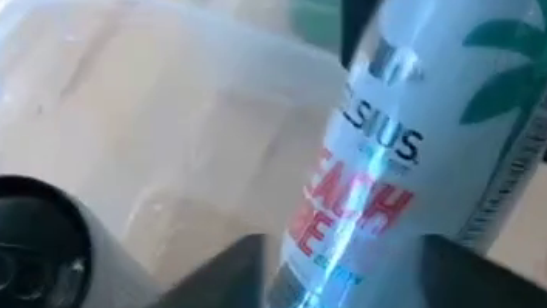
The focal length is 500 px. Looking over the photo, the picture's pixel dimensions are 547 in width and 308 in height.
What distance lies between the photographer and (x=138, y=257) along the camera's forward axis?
0.295m

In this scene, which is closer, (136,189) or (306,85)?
(136,189)

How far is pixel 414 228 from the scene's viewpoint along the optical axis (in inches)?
4.56

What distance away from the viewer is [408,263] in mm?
119

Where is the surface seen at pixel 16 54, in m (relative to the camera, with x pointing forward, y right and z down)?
(0.354, -0.175, -0.067)

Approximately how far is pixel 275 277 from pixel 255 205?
0.546 feet

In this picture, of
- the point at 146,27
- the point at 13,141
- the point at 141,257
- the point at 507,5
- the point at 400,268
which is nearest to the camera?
the point at 507,5

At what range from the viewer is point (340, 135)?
122mm

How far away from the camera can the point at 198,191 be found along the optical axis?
12.29 inches

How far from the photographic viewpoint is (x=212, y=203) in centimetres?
30.9

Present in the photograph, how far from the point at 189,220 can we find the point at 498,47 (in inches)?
9.19

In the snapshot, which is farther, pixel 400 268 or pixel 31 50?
pixel 31 50

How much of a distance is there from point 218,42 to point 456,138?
274 mm

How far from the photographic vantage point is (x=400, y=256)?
118 millimetres

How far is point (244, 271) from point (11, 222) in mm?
91

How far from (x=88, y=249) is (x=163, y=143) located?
190 mm

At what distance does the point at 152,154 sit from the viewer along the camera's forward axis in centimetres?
32.3

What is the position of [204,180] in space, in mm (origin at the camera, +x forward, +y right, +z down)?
(315, -42, 17)

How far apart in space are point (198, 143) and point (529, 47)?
248 millimetres

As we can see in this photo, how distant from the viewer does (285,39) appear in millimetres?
361

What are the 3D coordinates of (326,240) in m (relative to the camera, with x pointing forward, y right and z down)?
(0.125, 0.014, 0.022)

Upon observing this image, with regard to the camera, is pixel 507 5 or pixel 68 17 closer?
pixel 507 5

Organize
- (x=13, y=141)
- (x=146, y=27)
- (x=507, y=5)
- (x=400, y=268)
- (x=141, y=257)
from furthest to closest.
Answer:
(x=146, y=27)
(x=13, y=141)
(x=141, y=257)
(x=400, y=268)
(x=507, y=5)
